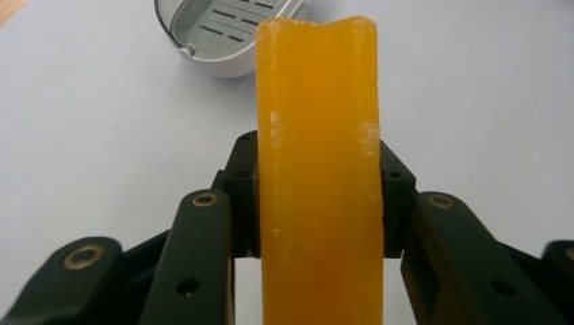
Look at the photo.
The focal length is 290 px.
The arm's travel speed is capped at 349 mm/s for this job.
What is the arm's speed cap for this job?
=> 349 mm/s
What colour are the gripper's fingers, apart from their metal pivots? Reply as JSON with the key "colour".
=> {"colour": "black"}
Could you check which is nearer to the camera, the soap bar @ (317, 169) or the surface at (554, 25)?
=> the soap bar @ (317, 169)
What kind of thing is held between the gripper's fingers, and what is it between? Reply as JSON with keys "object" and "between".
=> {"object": "a translucent bar or block", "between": "the two gripper fingers"}
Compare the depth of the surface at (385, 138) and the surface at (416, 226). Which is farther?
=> the surface at (385, 138)
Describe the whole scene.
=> A dark gripper is holding a translucent orange bar with a rough, uneven end. Behind it, a light grey container with slots in its base and a thin wire handle sits on a plain pale surface. Nothing else is clearly on the surface.
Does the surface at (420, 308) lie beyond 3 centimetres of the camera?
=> yes
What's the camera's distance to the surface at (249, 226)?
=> 8.4 centimetres
